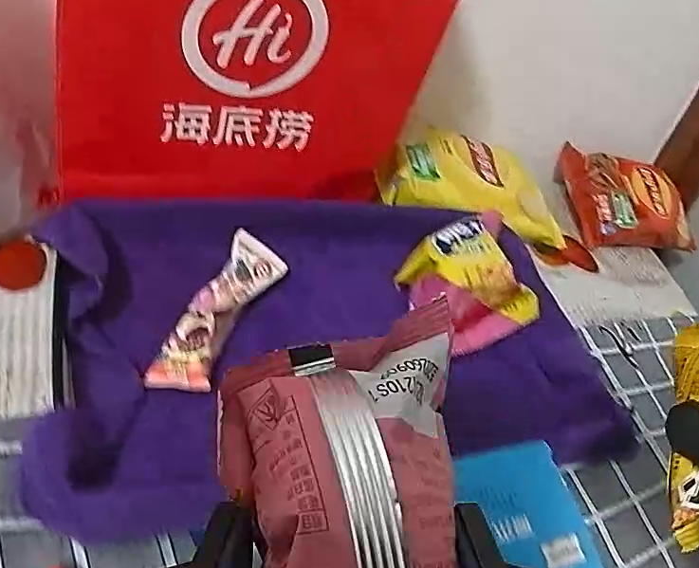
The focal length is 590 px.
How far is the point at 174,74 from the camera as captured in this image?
31.7 cm

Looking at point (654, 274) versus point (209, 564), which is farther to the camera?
point (654, 274)

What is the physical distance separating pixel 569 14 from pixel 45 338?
514 mm

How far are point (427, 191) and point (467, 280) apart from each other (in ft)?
0.39

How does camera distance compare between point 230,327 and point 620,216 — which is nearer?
point 230,327

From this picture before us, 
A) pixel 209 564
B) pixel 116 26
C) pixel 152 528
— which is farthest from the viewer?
pixel 116 26

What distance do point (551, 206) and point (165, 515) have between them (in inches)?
20.29

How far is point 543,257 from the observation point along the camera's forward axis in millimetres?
523

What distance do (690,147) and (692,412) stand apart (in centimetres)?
60.3

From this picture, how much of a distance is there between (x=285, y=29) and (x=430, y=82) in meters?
0.22

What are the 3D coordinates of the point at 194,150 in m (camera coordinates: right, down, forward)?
(-0.098, -0.088, 0.361)

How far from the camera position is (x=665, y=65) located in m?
0.56

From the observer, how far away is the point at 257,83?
1.111 ft

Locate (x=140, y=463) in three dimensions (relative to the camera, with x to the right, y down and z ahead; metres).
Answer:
(-0.105, 0.087, 0.269)

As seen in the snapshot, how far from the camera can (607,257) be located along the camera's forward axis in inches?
22.33

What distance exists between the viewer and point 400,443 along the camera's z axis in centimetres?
10.2

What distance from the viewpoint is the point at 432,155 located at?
1.578 ft

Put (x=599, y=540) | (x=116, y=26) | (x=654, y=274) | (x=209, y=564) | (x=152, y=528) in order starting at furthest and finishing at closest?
(x=654, y=274) → (x=599, y=540) → (x=116, y=26) → (x=152, y=528) → (x=209, y=564)

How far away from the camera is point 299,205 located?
405 millimetres

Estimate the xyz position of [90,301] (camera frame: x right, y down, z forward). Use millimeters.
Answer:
(-143, 6, 301)

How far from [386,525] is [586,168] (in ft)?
1.90

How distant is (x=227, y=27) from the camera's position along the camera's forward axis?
305 mm

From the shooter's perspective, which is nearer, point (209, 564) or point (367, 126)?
point (209, 564)
